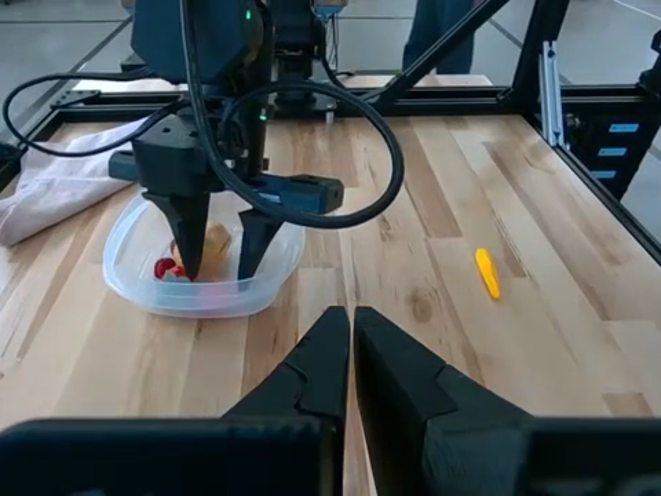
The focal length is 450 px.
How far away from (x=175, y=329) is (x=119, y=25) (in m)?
4.633

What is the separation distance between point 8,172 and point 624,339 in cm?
69.9

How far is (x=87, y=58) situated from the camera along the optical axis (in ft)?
11.413

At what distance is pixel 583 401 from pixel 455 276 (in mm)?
150

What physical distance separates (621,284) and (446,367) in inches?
17.31

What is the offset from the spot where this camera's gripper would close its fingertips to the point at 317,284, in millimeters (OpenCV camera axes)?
(-20, 15, 313)

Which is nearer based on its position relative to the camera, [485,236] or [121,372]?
[121,372]

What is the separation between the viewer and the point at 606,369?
35.5 centimetres

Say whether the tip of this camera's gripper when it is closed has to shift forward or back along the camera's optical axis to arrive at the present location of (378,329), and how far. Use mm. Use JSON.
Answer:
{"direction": "back", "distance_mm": 19}

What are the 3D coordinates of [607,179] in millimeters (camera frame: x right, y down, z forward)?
(497, -122, 810)

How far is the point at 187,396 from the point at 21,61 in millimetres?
4255

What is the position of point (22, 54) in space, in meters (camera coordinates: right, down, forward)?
(-2.565, -1.611, 3.612)

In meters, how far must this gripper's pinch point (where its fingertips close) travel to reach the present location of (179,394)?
0.265

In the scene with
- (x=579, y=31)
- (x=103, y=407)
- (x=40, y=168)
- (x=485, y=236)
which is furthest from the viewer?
(x=579, y=31)

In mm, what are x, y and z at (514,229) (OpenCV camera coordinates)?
(201, -20, 494)

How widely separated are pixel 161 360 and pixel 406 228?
284mm

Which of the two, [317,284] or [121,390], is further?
[317,284]

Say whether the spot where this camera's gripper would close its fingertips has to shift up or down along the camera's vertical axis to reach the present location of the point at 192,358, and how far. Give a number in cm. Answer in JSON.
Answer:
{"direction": "down", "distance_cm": 6.9}

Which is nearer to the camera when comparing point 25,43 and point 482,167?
point 482,167

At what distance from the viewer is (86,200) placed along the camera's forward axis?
0.498 meters

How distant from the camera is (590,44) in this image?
333.0 cm

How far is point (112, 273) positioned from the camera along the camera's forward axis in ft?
1.241

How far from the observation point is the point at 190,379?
1.113 ft

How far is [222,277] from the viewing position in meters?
0.423

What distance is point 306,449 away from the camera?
1.39 inches

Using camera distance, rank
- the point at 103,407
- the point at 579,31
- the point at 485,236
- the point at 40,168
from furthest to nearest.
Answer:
the point at 579,31, the point at 40,168, the point at 485,236, the point at 103,407

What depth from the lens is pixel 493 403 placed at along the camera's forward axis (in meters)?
0.063
